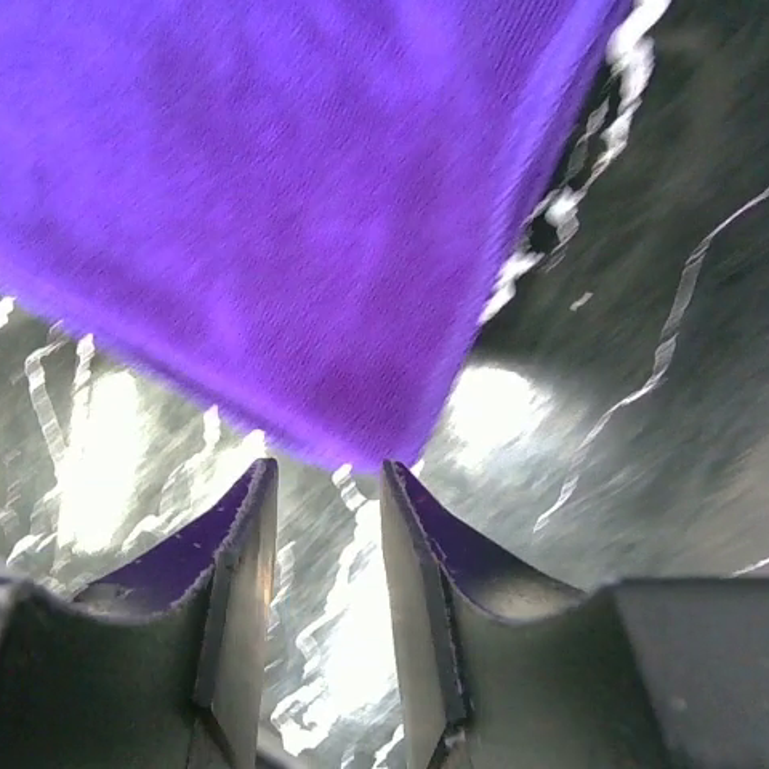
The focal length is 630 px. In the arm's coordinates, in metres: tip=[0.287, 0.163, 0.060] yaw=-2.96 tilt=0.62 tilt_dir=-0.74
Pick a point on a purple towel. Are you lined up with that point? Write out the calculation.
Purple towel: pixel (276, 196)
Where the gripper would land if lowered straight down: (388, 403)
Error right in the picture ≈ -0.034 m
Error up in the picture ≈ 0.059 m
Picture right, in the arm's axes = (cos(yaw), sin(yaw)) = (cos(-2.96), sin(-2.96)) = (-0.984, -0.181)
Picture up, in the arm's axes = (-sin(yaw), cos(yaw)) = (0.181, -0.984)
Move = error right × picture right + error up × picture up = -0.034 × (-0.984, -0.181) + 0.059 × (0.181, -0.984) = (0.044, -0.052) m
New position = tip + move = (0.287, 0.163) + (0.044, -0.052) = (0.331, 0.111) m
Length of the move = √(0.044² + (-0.052)²) = 0.068 m
Lined up (within 0.02 m)? 0.068 ≥ 0.02, so no
